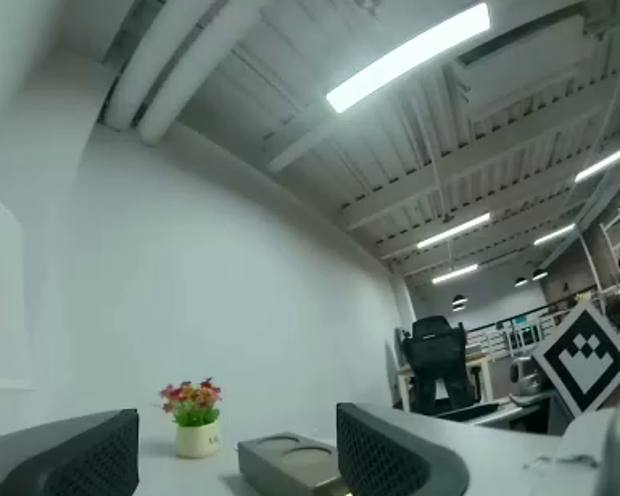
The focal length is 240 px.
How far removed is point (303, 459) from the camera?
0.288 meters

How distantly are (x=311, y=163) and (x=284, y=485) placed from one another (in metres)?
2.728

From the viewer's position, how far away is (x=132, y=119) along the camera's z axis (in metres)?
1.253

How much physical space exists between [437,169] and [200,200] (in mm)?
2534

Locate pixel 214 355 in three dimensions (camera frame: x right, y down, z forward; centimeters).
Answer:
(-48.1, 56.9, 113.0)

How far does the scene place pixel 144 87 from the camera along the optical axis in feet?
3.411

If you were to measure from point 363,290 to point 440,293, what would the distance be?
2898 millimetres

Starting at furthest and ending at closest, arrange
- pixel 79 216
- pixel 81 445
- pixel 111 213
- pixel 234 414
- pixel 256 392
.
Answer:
pixel 256 392 → pixel 234 414 → pixel 111 213 → pixel 79 216 → pixel 81 445

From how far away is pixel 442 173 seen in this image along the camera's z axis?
289.2cm

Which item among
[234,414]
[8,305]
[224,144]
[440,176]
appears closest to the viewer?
[8,305]

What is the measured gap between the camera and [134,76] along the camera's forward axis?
956 mm

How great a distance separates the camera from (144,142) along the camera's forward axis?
128.0 centimetres

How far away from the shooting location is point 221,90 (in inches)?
68.00

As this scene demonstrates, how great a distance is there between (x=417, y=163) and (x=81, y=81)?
10.930 ft

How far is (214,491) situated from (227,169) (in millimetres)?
2015

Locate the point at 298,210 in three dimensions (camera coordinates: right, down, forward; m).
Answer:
(-0.113, -0.405, 2.644)

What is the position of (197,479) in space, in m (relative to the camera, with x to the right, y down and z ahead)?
(-0.179, 0.432, 0.298)

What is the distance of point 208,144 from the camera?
179.8cm

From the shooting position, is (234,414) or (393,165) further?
(393,165)

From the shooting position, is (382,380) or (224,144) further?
(382,380)

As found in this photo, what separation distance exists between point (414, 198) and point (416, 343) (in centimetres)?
193.0

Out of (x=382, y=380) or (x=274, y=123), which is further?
(x=382, y=380)

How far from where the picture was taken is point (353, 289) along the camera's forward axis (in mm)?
3071
